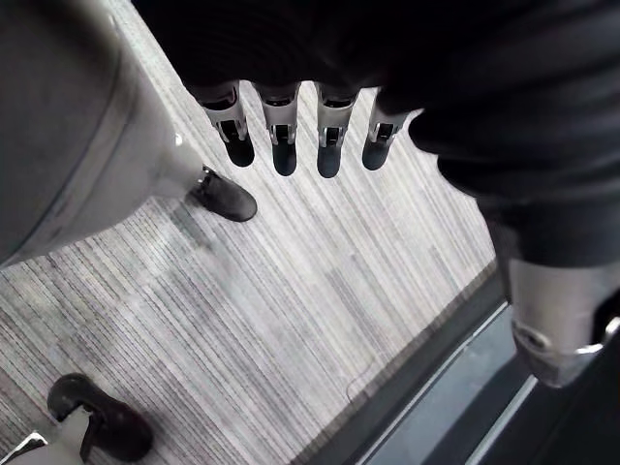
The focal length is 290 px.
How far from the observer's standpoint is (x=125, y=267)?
0.498 m

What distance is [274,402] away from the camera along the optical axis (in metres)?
0.572

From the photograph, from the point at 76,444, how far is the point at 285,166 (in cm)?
46.6

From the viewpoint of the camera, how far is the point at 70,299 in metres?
0.471

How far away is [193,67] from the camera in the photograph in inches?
3.27

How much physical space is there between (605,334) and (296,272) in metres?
0.537

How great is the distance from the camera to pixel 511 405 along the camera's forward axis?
616 mm

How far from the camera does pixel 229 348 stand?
0.549m

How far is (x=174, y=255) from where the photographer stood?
1.724 feet

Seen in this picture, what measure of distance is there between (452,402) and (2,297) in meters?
0.777

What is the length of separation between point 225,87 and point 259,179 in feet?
1.629

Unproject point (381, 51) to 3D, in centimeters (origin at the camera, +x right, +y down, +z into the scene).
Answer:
(1.3, -4.0, 6.2)

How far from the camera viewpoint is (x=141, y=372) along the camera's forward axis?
500mm

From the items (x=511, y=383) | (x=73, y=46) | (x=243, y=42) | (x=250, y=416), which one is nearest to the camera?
(x=243, y=42)

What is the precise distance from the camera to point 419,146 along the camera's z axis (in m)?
0.077

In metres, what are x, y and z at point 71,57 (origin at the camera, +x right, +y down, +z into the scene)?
(-0.126, -0.093, 0.149)

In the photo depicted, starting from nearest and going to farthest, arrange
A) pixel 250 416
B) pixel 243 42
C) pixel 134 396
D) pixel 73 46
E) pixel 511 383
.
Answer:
pixel 243 42 < pixel 73 46 < pixel 134 396 < pixel 250 416 < pixel 511 383

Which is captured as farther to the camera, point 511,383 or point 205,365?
point 511,383

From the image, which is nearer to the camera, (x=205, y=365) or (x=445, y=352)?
(x=205, y=365)

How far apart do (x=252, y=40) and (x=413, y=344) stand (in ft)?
2.386

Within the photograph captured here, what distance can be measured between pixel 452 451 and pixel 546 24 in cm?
69.8

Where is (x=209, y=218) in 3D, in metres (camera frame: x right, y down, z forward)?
(-0.203, -0.042, 0.549)

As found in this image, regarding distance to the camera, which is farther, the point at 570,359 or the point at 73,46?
the point at 73,46
